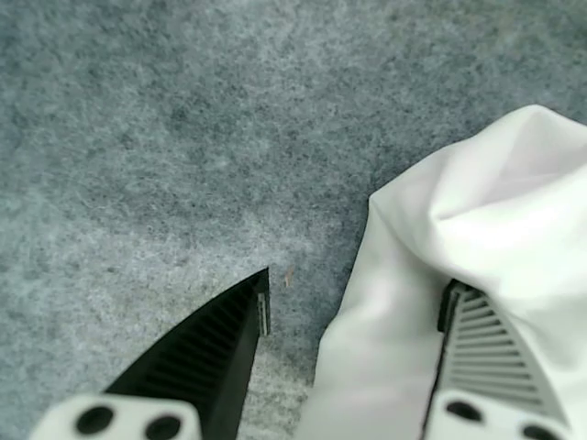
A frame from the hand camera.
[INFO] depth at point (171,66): 0.120 metres
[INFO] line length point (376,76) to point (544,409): 0.092 metres
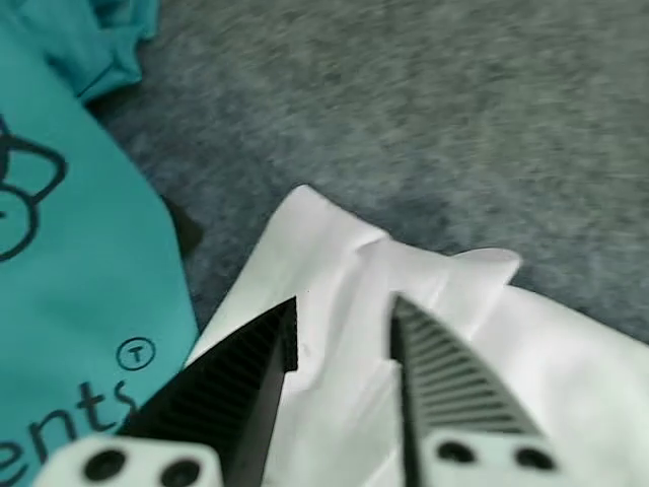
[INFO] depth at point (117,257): 0.140 metres
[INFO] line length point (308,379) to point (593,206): 0.132 metres
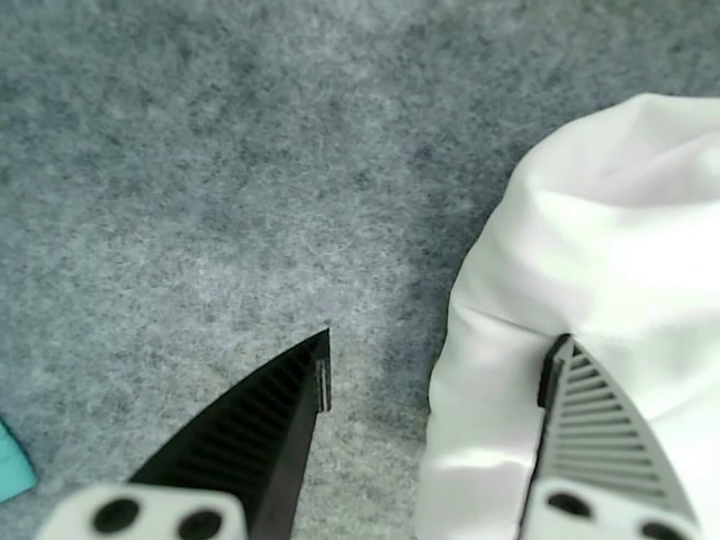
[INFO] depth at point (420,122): 0.129 metres
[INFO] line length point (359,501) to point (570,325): 0.096 metres
